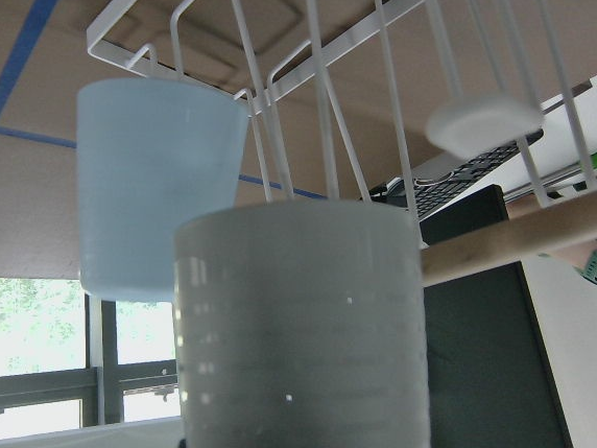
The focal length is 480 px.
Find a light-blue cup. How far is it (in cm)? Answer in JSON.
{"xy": [160, 186], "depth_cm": 18.1}
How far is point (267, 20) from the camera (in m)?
0.286
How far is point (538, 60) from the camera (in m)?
0.369
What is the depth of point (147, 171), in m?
0.179
